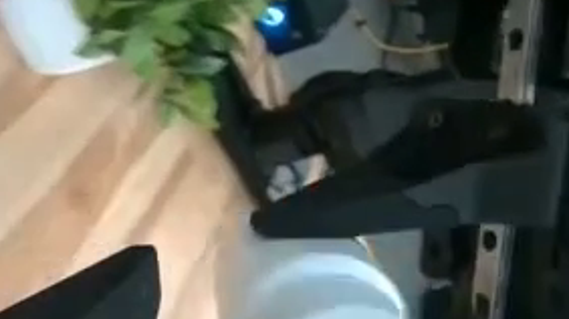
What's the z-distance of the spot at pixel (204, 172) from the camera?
approximately 22.9 in

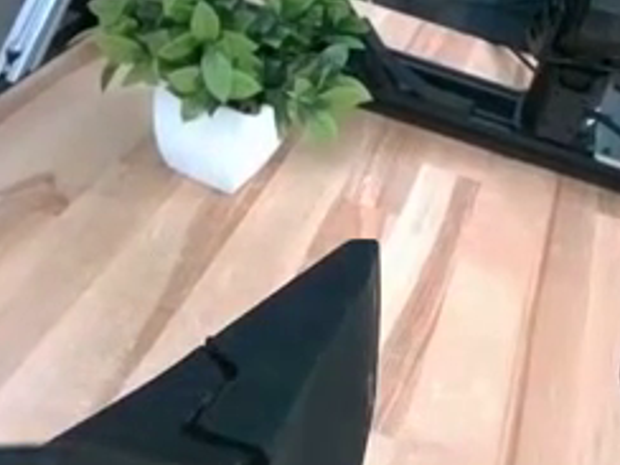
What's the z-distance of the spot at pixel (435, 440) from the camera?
approximately 16.2 in

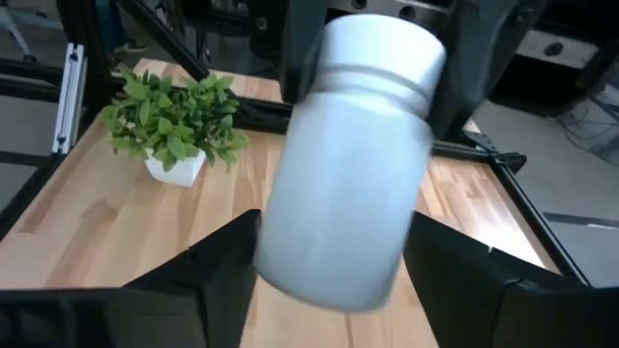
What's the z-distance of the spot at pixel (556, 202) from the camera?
approximately 77.6 in

